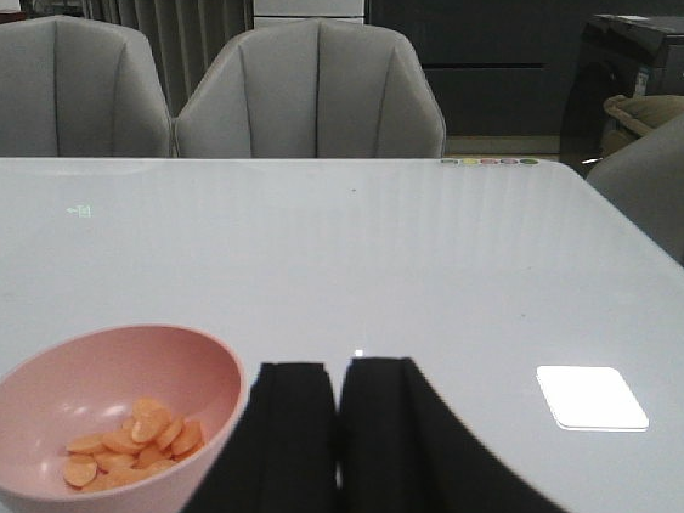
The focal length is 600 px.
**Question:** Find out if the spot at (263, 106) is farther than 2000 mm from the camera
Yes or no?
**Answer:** no

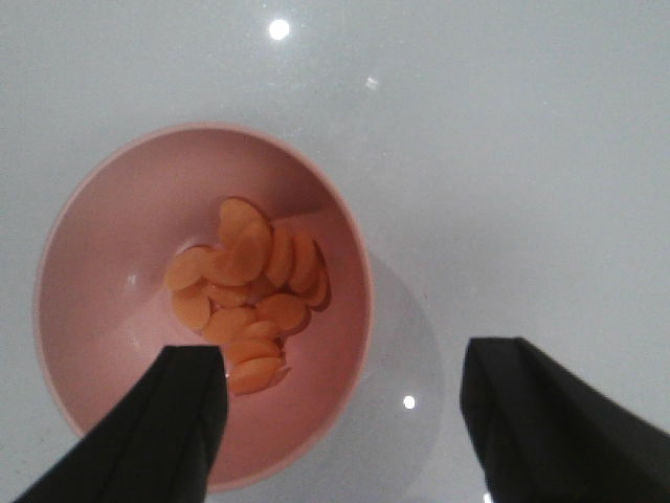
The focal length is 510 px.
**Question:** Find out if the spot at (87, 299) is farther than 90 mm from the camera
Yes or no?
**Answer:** yes

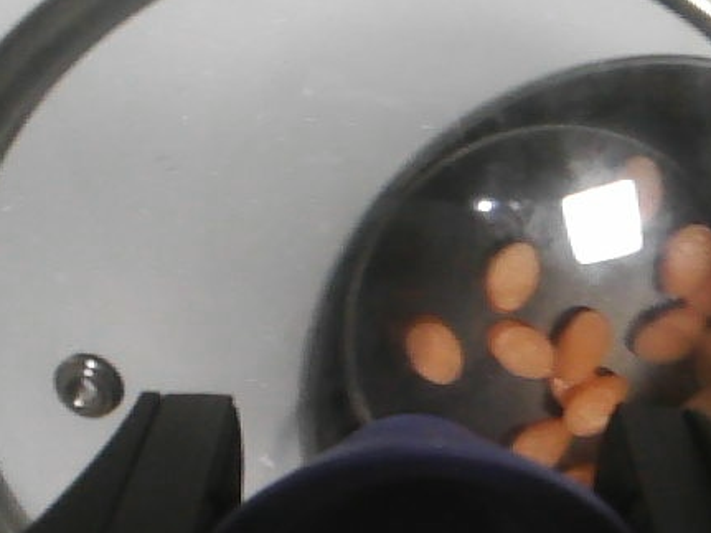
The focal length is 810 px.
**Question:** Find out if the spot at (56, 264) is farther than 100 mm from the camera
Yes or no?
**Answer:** yes

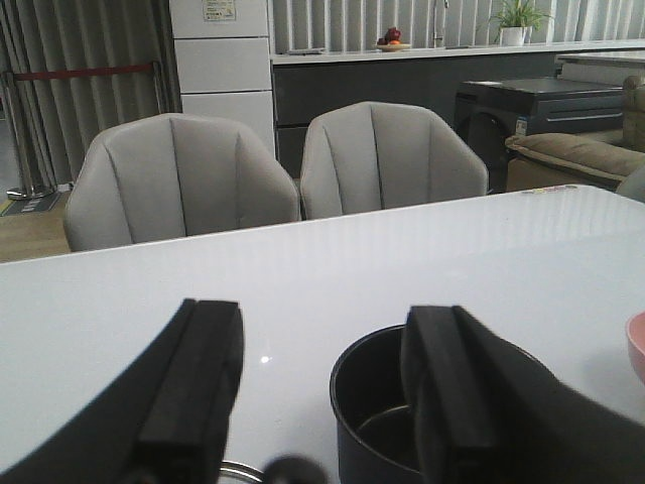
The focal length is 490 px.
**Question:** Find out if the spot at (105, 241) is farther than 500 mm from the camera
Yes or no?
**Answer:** yes

